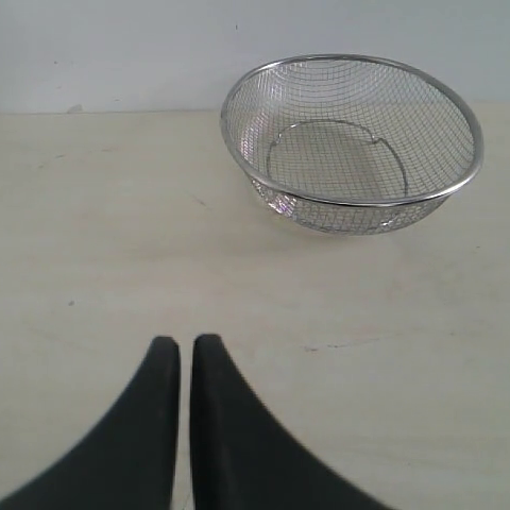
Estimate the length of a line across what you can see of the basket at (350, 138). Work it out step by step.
Actual size ≈ 20.4 cm
Opposite edges: (225, 144), (483, 144)
Size in pixels = 483 - 225 = 258 px
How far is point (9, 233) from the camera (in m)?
0.48
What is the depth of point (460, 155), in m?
0.43
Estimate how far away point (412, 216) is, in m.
0.38
